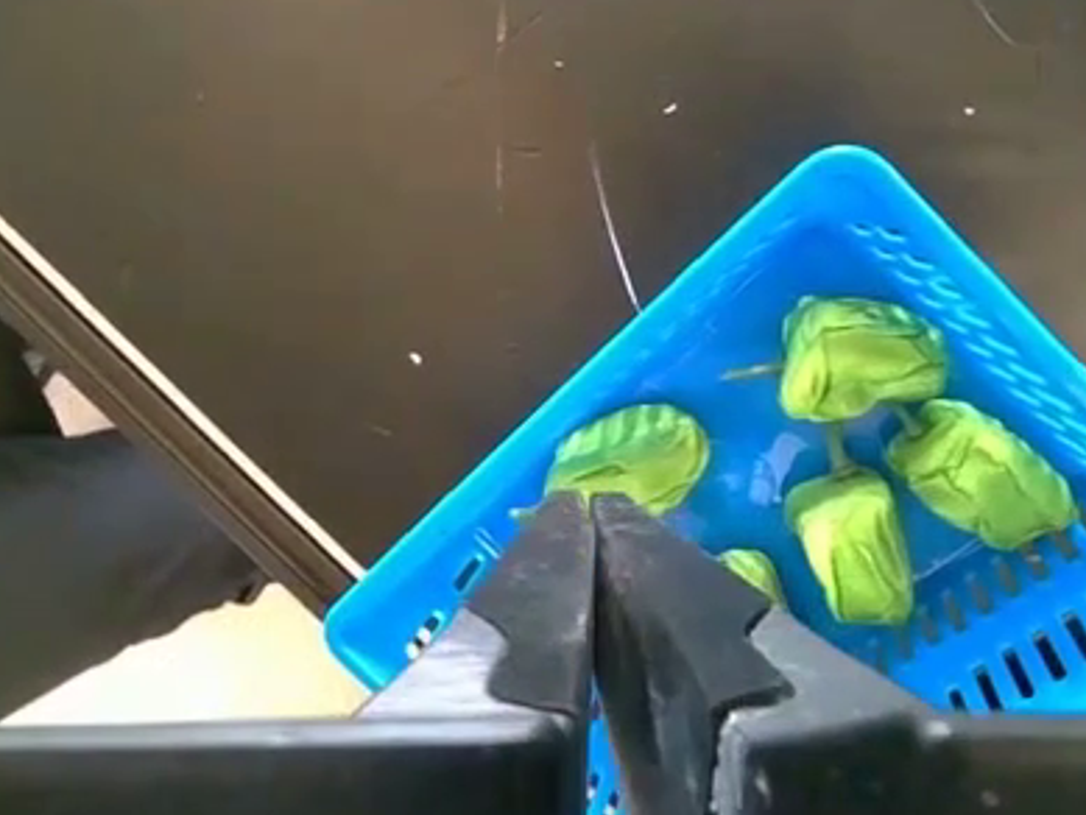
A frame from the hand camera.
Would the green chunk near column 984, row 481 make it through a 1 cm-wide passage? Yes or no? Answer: no
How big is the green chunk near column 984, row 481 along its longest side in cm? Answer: ~4 cm
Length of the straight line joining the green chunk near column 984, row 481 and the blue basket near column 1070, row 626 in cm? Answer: ~3 cm
